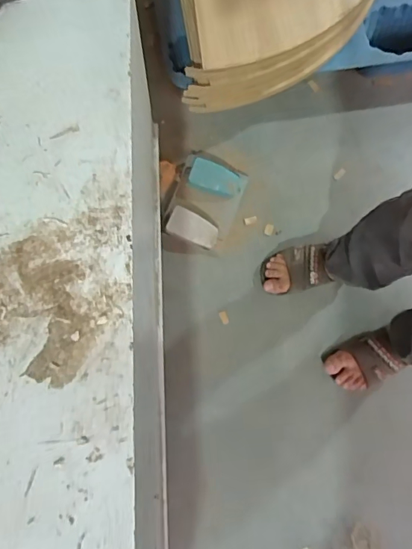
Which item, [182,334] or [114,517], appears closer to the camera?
[114,517]

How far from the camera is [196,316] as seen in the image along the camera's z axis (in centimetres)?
99.9

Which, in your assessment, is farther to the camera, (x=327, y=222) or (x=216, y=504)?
(x=327, y=222)

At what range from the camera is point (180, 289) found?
3.272ft

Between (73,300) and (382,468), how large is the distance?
2.607 feet

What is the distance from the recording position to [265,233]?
3.431 ft

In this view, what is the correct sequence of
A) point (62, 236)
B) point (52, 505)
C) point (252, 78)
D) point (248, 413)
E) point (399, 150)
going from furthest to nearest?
point (399, 150), point (248, 413), point (252, 78), point (62, 236), point (52, 505)

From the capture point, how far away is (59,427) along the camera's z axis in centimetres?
45.1

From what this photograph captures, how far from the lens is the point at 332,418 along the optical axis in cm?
98.7

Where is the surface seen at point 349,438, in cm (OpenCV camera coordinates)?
(29.5, 33.4, 98.4)

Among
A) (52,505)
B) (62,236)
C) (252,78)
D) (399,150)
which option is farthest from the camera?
(399,150)

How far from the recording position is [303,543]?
3.025 ft

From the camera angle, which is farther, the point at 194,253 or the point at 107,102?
the point at 194,253

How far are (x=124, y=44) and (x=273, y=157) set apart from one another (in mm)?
608

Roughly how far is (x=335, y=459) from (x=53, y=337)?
727 millimetres

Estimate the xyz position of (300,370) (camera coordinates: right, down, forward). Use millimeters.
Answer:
(199, 198, 984)

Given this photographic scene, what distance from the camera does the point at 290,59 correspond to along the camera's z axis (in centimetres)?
86.2

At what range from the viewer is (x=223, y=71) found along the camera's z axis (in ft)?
2.71

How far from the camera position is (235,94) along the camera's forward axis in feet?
2.96

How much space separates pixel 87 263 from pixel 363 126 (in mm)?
885

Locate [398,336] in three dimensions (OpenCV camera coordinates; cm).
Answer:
(38.0, 11.9, 92.2)

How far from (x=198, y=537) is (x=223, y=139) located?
2.760ft

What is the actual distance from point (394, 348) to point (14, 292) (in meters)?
0.74
